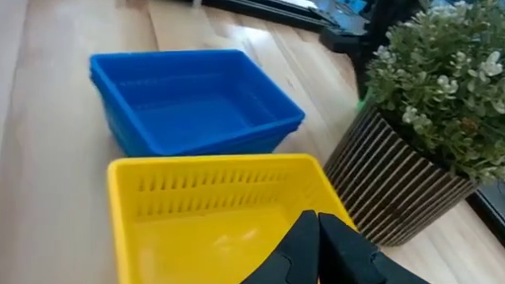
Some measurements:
Operator: From the middle of the image, which direction, right or left, should a sideways sweep go so that it meets the potted plant on its way to the border?
Robot: right
Operator: Should someone who says the potted plant appears right of the gripper in the wrist camera view be corrected?
Robot: no
